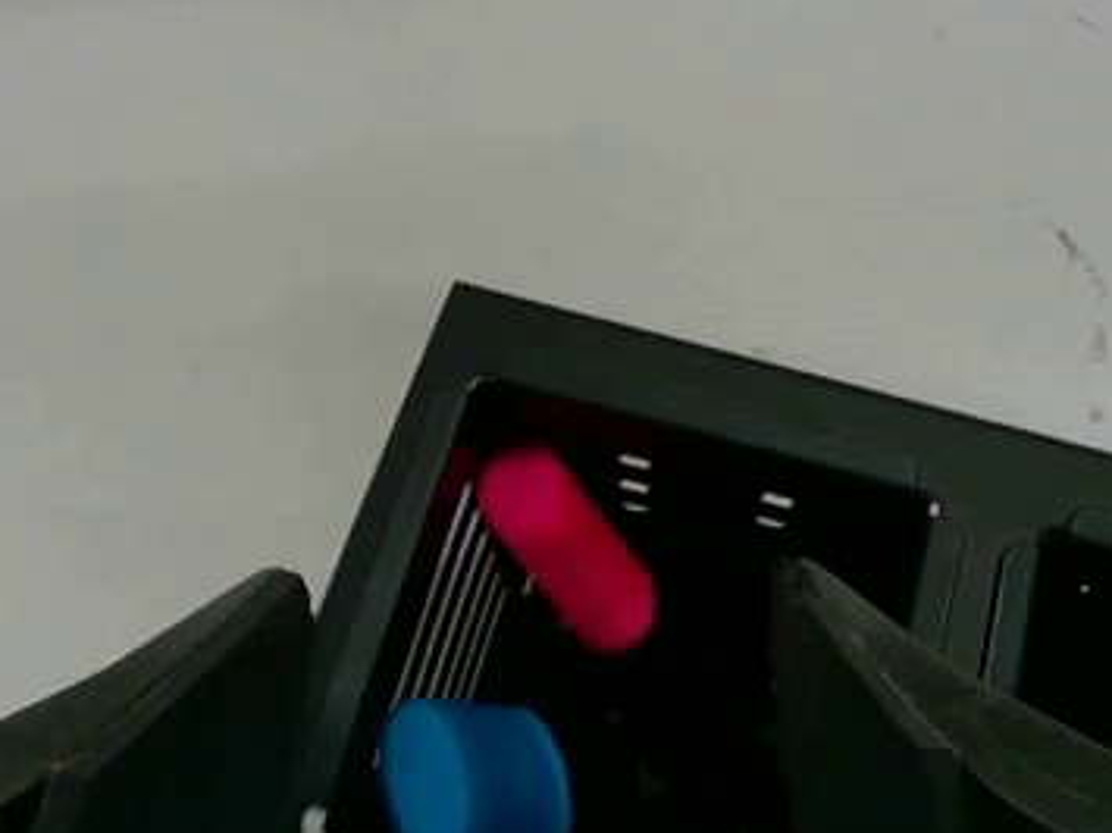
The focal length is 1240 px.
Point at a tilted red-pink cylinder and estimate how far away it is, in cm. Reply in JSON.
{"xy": [568, 549], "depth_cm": 20.6}
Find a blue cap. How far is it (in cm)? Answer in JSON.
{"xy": [477, 787], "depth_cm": 18.2}
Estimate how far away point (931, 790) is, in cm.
8.1
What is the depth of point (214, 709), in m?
0.110
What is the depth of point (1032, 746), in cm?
8.8
